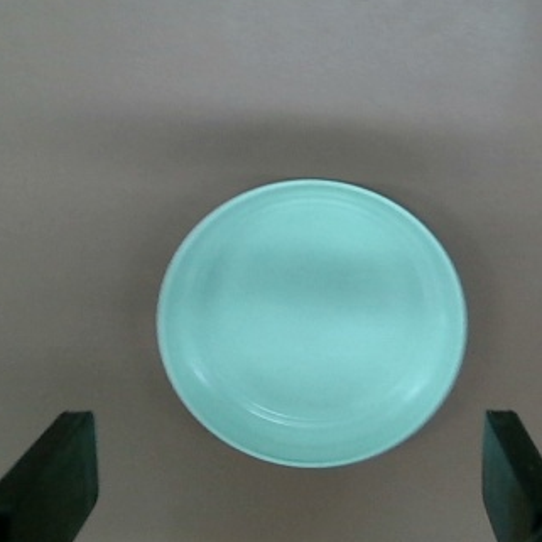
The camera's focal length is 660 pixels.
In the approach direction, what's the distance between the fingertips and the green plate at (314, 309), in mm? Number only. 275
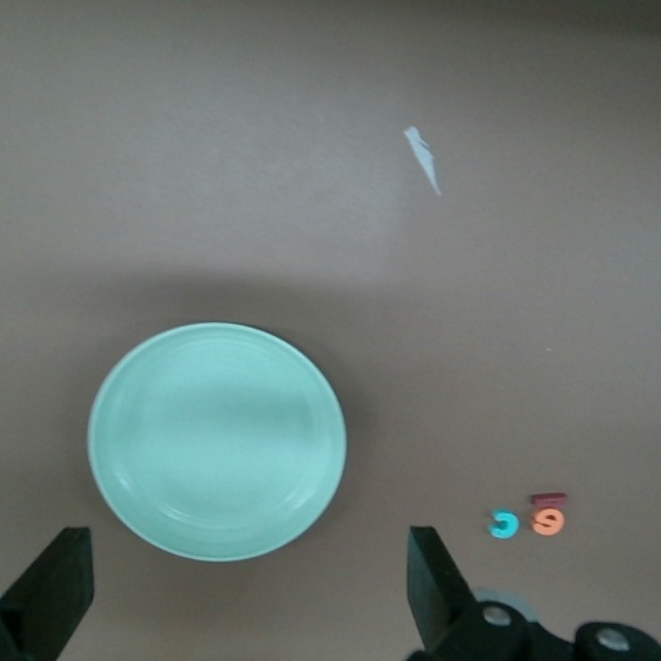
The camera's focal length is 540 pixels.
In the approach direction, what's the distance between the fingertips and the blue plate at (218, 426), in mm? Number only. 268
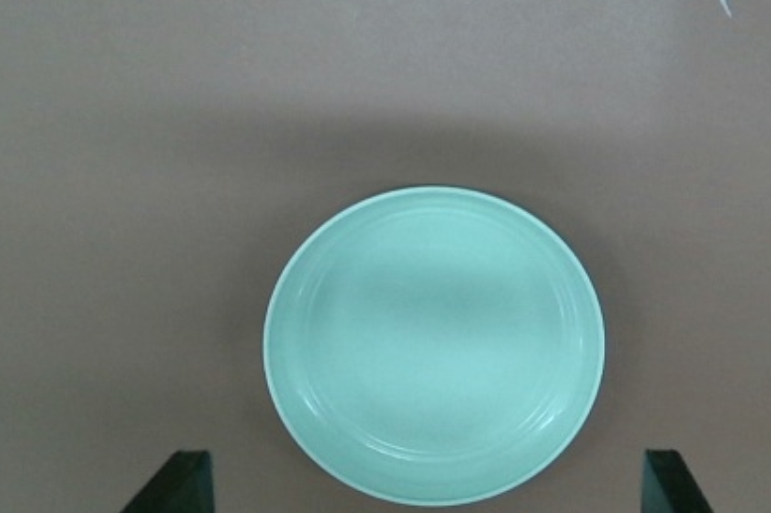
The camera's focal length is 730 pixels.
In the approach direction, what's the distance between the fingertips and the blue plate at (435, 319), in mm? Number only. 274
